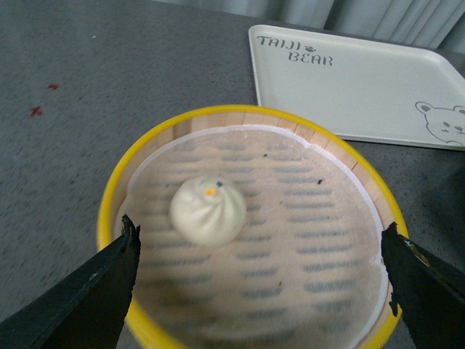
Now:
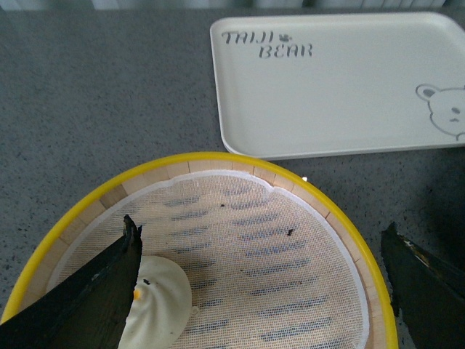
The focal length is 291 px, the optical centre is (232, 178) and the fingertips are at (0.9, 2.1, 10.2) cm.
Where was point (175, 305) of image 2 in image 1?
[237, 209]
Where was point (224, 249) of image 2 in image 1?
[267, 186]
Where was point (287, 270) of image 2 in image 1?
[317, 208]
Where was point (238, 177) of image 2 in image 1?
[280, 134]
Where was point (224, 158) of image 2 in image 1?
[275, 113]
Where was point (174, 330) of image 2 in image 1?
[236, 225]
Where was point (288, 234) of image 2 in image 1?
[318, 183]
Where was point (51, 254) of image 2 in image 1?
[134, 160]
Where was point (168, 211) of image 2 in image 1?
[220, 152]
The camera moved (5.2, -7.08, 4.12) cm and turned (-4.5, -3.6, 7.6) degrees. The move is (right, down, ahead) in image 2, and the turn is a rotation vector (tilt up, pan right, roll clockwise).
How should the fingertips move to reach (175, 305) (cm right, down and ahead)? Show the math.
Match in image 1: (237, 209)
Lens distortion: small
Corrected for the turn = (237, 209) rotated by (4.5, 3.6, -7.6) degrees = (258, 184)
Disparity in y = 184 − 305 = -121 px
Pixels from centre = 184 − 178 = 6 px
Depth = (focal length × move down − pixels from centre × move ahead) / disparity = (291 × (-7.08) − 6 × 4.12) / (-121) = (-2060.28 − 24.72) / (-121) = -2085 / (-121) = 17.2 cm
Right of the camera = (x − centre x) × depth / focal length = (175 − 232) × 17.2 / 291 = -3.4 cm
Down from the camera = (y − centre y) × depth / focal length = (305 − 178) × 17.2 / 291 = 7.5 cm
Offset = (right, down, depth) − fingertips = (-3.4, 7.5, 17.2) − (0.9, 2.1, 10.2) = (-4.3, 5.4, 7.0) cm
Between the fingers? no
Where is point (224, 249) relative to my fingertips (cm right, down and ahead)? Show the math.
Match in image 1: (267, 186)
Lens distortion: small
Corrected for the turn = (267, 186) rotated by (4.5, 3.6, -7.6) degrees = (285, 157)
Disparity in y = 157 − 249 = -92 px
Pixels from centre = 157 − 178 = -21 px
Depth = (focal length × move down − pixels from centre × move ahead) / disparity = (291 × (-7.08) − (-21) × 4.12) / (-92) = (-2060.28 − (-86.52)) / (-92) = -1973.76 / (-92) = 21.5 cm
Right of the camera = (x − centre x) × depth / focal length = (224 − 232) × 21.5 / 291 = -0.6 cm
Down from the camera = (y − centre y) × depth / focal length = (249 − 178) × 21.5 / 291 = 5.2 cm
Offset = (right, down, depth) − fingertips = (-0.6, 5.2, 21.5) − (0.9, 2.1, 10.2) = (-1.5, 3.1, 11.3) cm
Between the fingers? no
